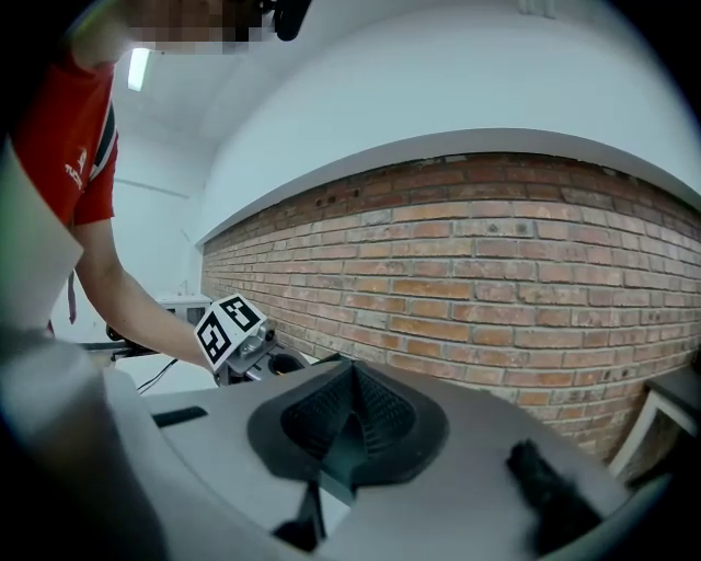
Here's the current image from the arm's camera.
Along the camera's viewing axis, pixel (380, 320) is 53.6 centimetres out.
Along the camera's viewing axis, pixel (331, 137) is 51.4 centimetres out.
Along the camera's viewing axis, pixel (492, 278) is 37.1 centimetres out.
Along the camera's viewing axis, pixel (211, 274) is 157.1 centimetres out.
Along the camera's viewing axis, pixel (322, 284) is 67.6 centimetres out.
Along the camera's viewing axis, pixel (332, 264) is 65.4 centimetres out.
